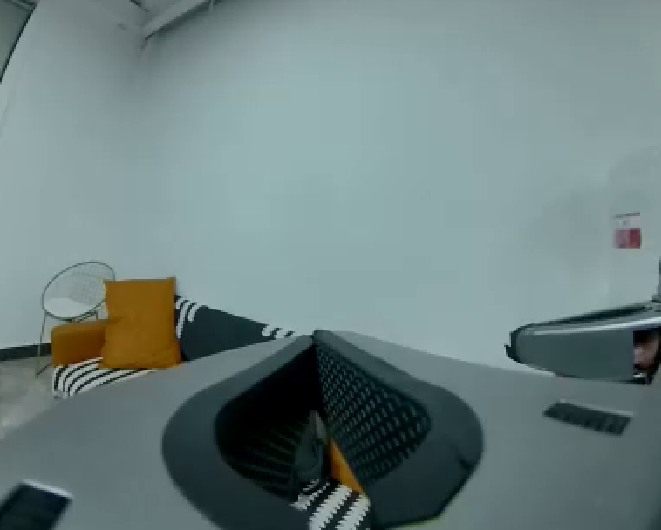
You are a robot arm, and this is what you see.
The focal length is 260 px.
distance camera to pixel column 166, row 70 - 145.9 centimetres.
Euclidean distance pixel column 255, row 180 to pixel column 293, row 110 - 39.1 centimetres.
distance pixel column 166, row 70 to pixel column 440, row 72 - 198.6 centimetres.
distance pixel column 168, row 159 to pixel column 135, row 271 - 81.5 centimetres.
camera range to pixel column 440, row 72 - 84.8 centimetres.
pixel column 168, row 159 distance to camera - 143.8 centimetres.
